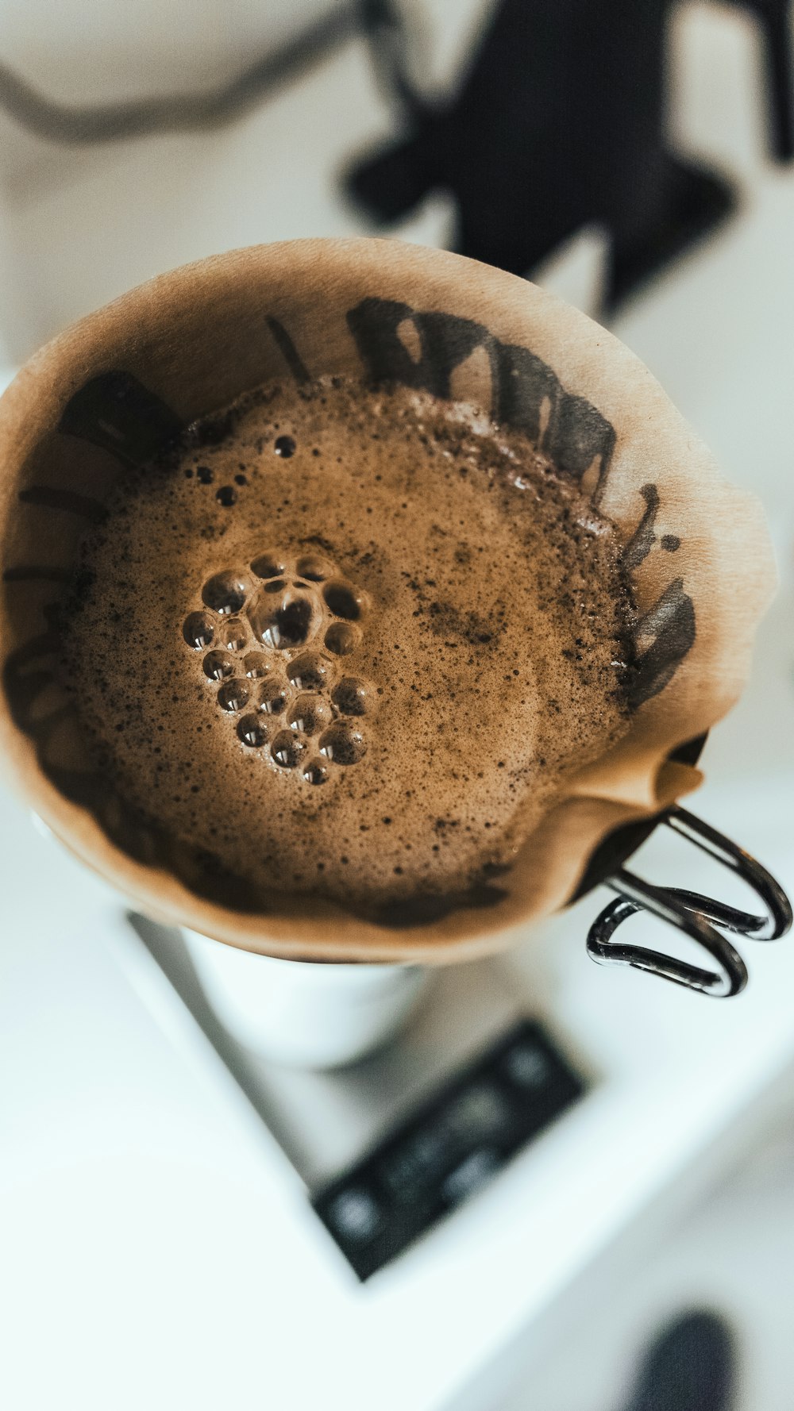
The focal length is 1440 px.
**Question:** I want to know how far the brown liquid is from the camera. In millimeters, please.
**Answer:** 234 millimeters

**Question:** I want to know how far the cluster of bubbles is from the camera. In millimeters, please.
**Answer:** 236 millimeters

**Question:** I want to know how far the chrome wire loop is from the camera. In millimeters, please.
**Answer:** 193 millimeters

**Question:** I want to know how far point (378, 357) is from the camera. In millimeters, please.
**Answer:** 233 millimeters

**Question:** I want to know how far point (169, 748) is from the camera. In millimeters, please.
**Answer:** 223 millimeters

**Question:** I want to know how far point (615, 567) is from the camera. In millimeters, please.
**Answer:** 227 millimeters

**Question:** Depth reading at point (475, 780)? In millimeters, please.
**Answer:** 226 millimeters

